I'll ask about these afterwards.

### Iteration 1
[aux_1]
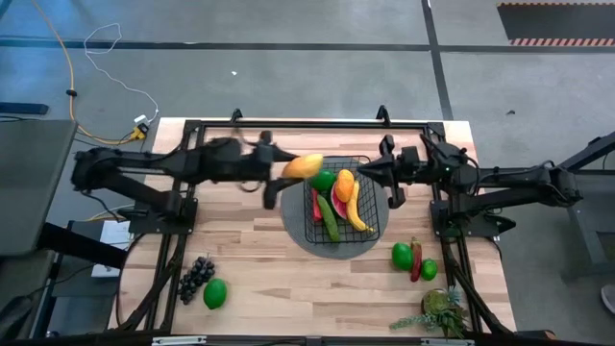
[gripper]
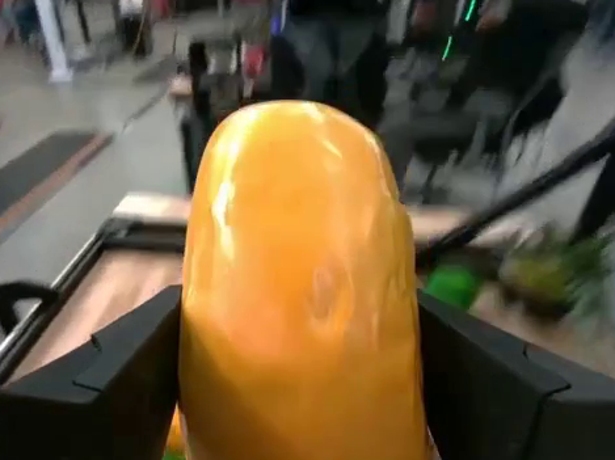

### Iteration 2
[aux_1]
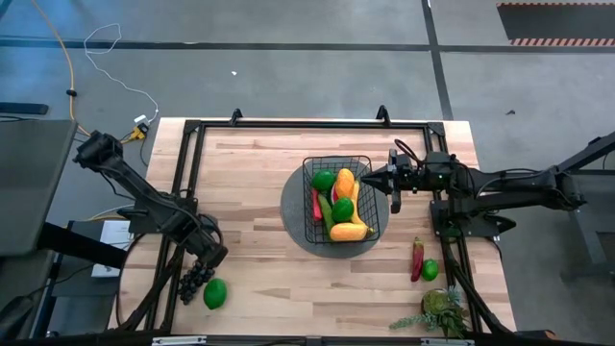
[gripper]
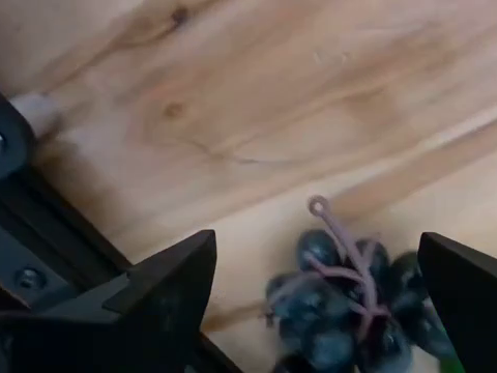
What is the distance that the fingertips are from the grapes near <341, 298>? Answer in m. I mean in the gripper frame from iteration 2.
approx. 0.024m
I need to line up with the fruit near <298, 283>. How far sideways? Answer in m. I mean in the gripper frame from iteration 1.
left: 0.003m
